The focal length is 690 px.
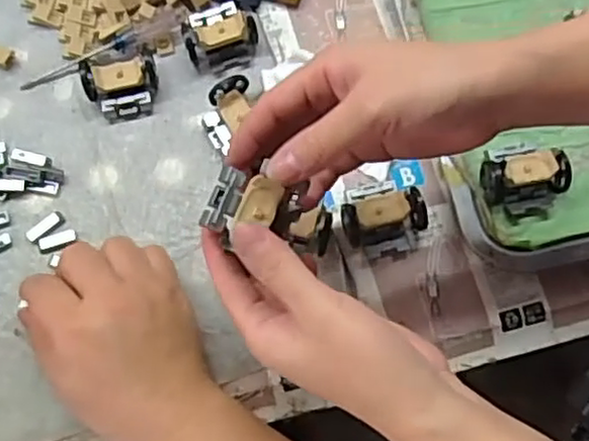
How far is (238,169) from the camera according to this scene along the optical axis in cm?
33.8

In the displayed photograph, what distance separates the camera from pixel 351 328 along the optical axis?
0.289 metres

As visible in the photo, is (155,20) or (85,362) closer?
(85,362)

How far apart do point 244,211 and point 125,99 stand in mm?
165

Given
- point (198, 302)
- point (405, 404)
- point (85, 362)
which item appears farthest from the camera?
point (198, 302)

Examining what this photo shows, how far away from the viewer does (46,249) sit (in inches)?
16.79

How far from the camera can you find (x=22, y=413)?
1.317 ft

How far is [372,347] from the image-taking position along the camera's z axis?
0.288 m

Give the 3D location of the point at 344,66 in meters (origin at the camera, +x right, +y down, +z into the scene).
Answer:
(0.022, -0.069, 0.309)

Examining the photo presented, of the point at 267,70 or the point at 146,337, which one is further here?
the point at 267,70

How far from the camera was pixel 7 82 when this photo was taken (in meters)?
0.459

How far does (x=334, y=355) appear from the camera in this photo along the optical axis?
0.281 m

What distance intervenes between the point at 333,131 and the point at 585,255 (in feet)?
0.654

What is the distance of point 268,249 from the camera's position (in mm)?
299

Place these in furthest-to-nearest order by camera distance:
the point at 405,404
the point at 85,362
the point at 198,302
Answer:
the point at 198,302 > the point at 85,362 > the point at 405,404

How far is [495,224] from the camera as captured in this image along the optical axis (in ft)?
1.403

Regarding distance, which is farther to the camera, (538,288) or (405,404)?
(538,288)

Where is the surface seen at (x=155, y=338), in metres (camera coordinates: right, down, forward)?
(-0.074, 0.063, 0.361)

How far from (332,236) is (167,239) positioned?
0.104m

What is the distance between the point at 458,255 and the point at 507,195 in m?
0.046

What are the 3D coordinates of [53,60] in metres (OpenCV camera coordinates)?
(-0.165, -0.109, 0.463)

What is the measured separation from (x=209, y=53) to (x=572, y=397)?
448 mm

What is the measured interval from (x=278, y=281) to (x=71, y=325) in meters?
0.120
